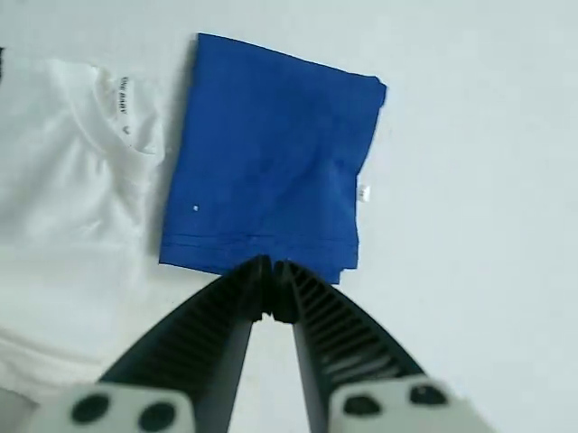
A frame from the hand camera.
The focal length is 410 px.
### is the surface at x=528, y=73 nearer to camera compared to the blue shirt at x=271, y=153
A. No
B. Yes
A. No

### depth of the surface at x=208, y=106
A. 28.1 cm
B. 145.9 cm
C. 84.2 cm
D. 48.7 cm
A. 28.1 cm

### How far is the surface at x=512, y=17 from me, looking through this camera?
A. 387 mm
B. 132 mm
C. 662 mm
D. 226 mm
A. 387 mm

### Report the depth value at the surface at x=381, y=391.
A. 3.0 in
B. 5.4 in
A. 3.0 in

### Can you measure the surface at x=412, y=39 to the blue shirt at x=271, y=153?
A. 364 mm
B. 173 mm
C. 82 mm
B. 173 mm

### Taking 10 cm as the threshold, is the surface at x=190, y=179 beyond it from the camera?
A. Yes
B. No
A. Yes

